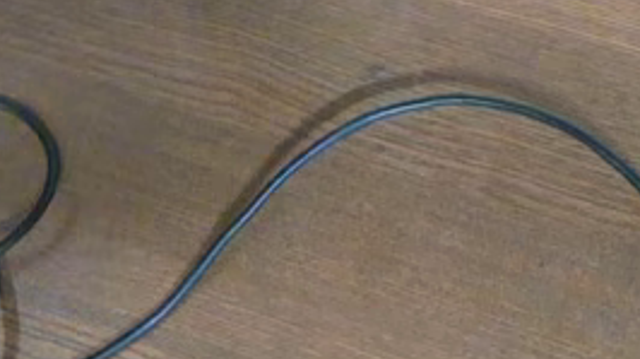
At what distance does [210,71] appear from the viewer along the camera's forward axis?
1.521 ft

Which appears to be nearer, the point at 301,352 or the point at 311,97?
the point at 301,352

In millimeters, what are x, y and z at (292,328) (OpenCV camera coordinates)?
(-13, 77, 410)

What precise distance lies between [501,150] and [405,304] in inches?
3.86

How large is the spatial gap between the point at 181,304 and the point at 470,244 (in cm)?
15.4

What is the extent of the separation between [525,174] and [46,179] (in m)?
0.262

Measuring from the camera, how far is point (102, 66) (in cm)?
47.7

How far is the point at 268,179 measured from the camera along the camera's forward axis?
437mm

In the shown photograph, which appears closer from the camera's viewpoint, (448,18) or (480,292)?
(480,292)

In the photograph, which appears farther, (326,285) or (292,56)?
(292,56)

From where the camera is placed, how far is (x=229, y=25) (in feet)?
1.542

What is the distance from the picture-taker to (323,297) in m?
0.411

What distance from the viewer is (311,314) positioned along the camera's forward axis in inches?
16.15

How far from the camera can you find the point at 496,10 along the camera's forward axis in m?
0.441

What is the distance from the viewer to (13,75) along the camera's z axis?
486 millimetres

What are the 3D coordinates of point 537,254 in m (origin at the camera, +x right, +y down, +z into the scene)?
(0.114, 0.039, 0.395)

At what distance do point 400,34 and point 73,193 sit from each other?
0.201 meters

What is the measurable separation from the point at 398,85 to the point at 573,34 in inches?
4.09

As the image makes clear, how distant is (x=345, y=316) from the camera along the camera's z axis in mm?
406

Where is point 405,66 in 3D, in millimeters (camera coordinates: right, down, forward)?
(49, -64, 441)
